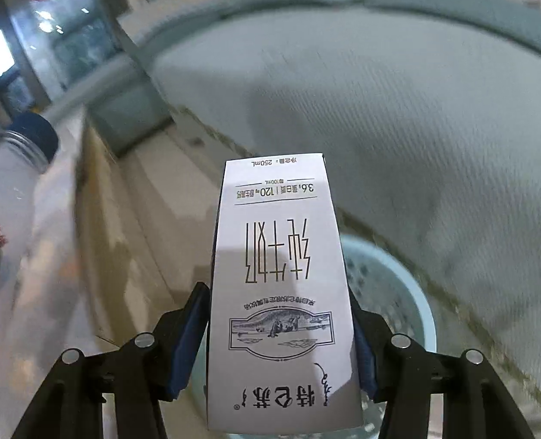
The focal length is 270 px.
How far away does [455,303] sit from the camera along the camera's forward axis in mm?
274

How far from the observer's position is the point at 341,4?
47.2 centimetres

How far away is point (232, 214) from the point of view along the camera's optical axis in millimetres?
122

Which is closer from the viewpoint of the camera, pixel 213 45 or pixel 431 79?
pixel 431 79

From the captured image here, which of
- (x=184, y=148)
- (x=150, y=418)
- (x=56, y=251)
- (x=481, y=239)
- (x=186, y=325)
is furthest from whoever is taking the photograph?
(x=184, y=148)

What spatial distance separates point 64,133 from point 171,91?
0.382m

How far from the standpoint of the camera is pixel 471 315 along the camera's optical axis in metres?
0.252

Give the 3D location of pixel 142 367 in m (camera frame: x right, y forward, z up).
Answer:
(-0.037, 0.061, -0.042)

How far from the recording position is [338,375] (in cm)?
7.7

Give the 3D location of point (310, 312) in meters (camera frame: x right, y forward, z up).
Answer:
(0.015, 0.091, -0.034)

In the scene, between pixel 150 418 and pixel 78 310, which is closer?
pixel 150 418

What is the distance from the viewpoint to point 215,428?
0.225 ft

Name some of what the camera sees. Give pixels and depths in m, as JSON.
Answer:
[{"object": "teal sofa", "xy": [404, 118], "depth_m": 0.208}, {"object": "white milk carton", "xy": [279, 290], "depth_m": 0.098}, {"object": "light blue perforated basket", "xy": [400, 286], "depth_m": 0.282}]

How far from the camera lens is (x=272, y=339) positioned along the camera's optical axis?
0.087 metres

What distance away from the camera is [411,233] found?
285 mm

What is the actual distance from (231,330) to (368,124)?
9.09 inches

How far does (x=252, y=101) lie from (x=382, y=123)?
0.237m

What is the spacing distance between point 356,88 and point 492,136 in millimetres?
148
